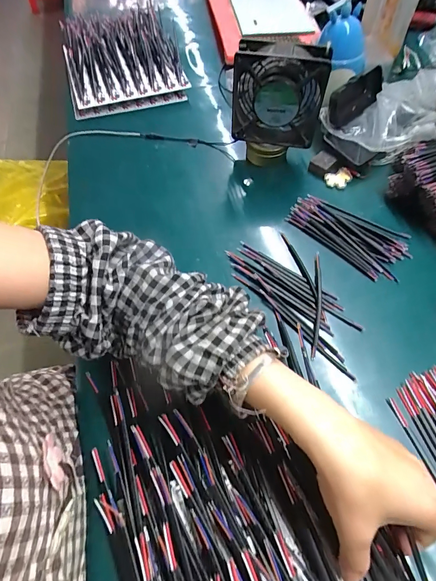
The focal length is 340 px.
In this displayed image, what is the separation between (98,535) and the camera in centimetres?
29.2

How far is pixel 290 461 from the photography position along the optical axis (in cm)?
30.2

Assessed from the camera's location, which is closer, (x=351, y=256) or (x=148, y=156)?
(x=351, y=256)

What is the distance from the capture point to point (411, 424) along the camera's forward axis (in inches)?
12.95

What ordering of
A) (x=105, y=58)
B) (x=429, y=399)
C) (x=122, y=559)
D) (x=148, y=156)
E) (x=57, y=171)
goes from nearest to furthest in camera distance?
(x=122, y=559), (x=429, y=399), (x=148, y=156), (x=105, y=58), (x=57, y=171)

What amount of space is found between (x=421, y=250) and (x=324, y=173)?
173 millimetres

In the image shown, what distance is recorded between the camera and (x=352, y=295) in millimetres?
407

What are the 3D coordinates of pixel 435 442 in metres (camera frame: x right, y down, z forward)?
(0.206, 0.144, 0.320)

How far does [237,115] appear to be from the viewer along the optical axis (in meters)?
0.481

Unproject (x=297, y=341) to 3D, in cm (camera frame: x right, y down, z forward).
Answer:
(8.9, 5.7, 37.7)

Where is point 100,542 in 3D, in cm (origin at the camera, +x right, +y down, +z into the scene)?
(-10.1, 21.6, 28.9)

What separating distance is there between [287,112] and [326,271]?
0.733 ft

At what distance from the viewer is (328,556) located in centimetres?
26.8

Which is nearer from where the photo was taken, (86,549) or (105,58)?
(86,549)

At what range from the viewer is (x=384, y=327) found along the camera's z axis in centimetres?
39.0

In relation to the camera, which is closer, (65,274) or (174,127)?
(65,274)

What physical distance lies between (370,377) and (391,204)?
0.252 m

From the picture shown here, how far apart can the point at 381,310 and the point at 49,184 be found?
0.857m

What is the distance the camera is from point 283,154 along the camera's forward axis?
0.509 meters

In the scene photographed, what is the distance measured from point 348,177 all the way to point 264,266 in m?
0.201

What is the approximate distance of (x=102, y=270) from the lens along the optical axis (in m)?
0.241

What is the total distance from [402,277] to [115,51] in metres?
0.693

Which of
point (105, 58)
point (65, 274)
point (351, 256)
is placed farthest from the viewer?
point (105, 58)
